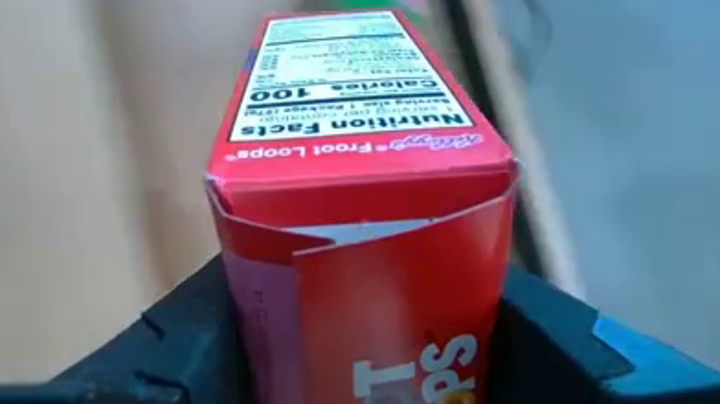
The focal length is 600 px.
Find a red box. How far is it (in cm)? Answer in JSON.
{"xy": [366, 258], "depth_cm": 7.3}
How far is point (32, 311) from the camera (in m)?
0.275
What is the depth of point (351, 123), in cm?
8.8
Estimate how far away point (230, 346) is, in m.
0.075
